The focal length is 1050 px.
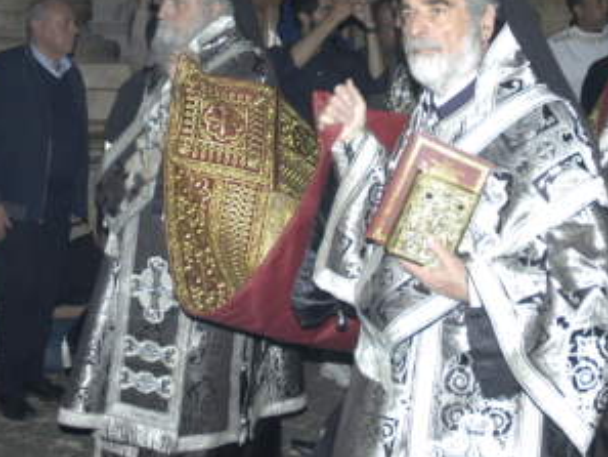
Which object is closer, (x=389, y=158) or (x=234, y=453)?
(x=389, y=158)

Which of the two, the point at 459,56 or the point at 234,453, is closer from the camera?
the point at 459,56

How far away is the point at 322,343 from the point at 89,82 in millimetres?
4211

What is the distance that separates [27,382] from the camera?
5695mm

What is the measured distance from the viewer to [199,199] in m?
3.43

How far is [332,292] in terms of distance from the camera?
8.95 ft

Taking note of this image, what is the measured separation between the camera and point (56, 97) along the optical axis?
219 inches

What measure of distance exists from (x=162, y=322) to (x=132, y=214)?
1.33 feet

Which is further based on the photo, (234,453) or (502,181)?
(234,453)

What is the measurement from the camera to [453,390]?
242 cm

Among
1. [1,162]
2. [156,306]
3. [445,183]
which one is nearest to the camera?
[445,183]

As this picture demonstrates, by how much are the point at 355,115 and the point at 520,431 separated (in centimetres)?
86

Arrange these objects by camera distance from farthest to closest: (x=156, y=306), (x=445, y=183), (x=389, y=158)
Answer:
(x=156, y=306)
(x=389, y=158)
(x=445, y=183)

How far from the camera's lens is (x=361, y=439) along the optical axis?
2531 millimetres

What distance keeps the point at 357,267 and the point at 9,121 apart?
328cm

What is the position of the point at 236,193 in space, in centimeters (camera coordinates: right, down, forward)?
(-22, -12, 346)

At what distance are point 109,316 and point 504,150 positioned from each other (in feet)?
6.68

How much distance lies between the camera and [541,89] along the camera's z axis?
2.39 meters

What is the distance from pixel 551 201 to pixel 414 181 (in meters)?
0.31

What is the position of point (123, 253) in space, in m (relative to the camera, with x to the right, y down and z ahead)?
(-0.65, 0.09, 3.93)

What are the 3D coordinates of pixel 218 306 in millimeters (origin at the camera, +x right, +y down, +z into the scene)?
(-253, 229, 3192)

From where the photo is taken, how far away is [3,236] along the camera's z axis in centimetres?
547

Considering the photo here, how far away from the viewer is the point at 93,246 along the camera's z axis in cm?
628
